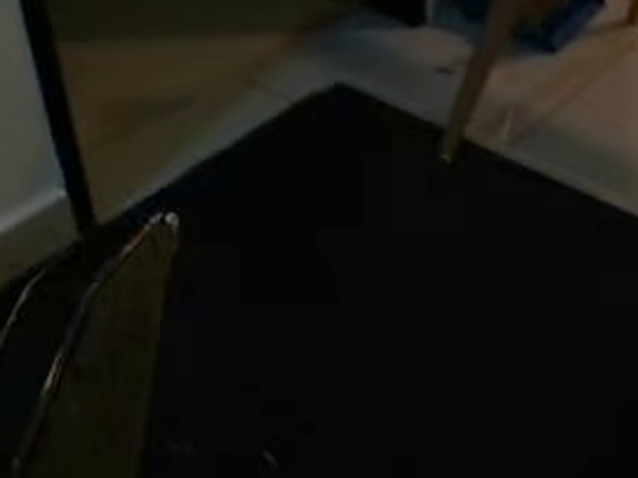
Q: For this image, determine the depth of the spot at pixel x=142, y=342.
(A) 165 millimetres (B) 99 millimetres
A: (B)
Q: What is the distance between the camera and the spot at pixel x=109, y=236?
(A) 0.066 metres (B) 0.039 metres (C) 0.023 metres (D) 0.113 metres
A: (D)
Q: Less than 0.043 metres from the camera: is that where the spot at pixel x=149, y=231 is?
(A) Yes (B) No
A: (B)
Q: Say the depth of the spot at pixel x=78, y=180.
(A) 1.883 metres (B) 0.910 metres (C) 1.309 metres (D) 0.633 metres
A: (C)
